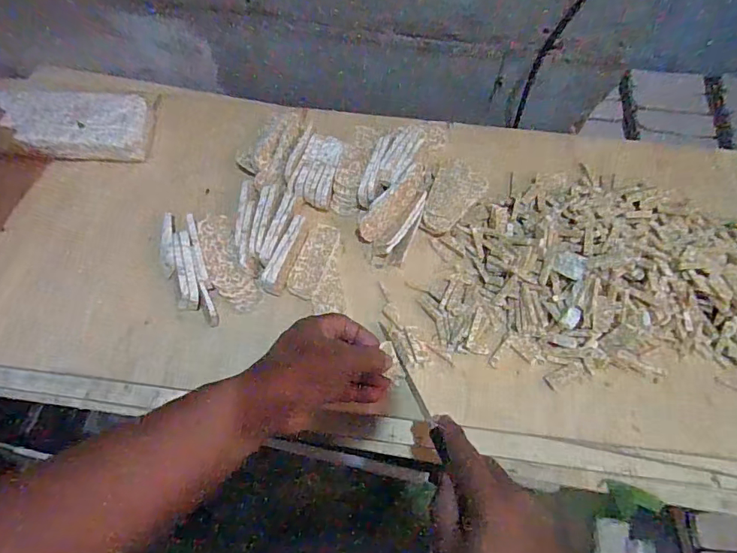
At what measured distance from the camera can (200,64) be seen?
0.662 meters

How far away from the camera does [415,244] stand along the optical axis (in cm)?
52.2

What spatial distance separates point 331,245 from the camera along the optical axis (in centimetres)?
51.9

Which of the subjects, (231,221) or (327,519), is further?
(231,221)

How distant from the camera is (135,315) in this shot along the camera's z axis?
48.9 centimetres

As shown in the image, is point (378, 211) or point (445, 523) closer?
point (445, 523)

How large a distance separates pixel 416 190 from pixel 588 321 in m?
0.227

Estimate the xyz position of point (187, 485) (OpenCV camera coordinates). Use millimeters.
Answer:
(-119, 138, 305)

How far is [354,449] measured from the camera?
0.378m

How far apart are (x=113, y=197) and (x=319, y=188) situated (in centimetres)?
24.5

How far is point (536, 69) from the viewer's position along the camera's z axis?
0.622 metres

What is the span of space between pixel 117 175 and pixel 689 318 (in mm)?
648

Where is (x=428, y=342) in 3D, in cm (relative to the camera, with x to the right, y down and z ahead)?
(6.1, 6.7, 46.8)

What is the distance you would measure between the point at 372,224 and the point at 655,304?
0.291m

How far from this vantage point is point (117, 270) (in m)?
0.514

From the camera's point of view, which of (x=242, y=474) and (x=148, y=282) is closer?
(x=242, y=474)

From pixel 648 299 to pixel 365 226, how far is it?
291 mm

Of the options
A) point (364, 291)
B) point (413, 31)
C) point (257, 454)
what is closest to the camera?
point (257, 454)

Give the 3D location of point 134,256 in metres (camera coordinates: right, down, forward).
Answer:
(-0.262, -0.022, 0.518)

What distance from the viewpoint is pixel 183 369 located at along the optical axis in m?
0.461

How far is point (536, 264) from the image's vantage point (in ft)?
1.557

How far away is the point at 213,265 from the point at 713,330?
51.0 centimetres

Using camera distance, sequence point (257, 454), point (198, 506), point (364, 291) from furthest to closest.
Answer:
point (364, 291)
point (257, 454)
point (198, 506)
